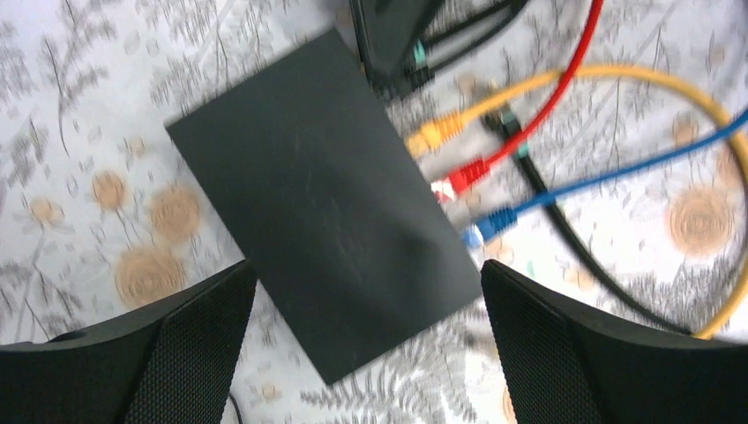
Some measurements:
fingertips → the yellow plug at <437, 132> (millimetres):
88
